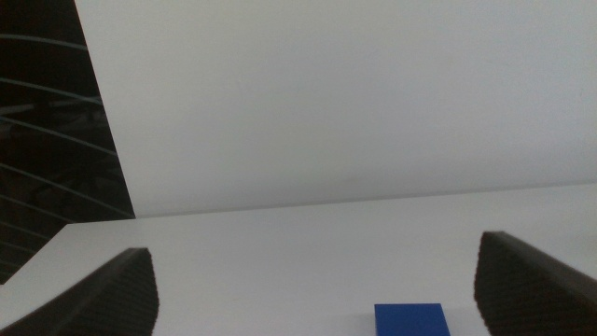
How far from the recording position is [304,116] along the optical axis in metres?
0.608

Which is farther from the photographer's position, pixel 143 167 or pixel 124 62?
pixel 143 167

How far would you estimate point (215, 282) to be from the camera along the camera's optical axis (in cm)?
45.9

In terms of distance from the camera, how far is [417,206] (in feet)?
1.897

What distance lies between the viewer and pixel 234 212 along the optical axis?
2.001 ft

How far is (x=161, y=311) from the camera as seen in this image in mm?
422

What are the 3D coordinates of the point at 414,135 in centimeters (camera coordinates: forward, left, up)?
(62.1, -16.4, 5.1)

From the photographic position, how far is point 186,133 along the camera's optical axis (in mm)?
616

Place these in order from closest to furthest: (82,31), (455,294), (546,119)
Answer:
(455,294)
(82,31)
(546,119)

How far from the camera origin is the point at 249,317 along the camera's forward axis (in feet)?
1.324

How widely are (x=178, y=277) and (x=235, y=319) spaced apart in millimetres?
105

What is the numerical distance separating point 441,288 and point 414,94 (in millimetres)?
287

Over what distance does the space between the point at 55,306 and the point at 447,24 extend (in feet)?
1.889

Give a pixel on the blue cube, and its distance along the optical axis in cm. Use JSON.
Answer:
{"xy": [410, 320], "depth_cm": 32.0}

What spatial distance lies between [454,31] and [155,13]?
0.394 m

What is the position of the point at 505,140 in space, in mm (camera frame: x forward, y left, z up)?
(625, -297, 44)

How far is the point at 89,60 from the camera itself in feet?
1.900

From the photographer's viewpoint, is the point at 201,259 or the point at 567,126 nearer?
the point at 201,259
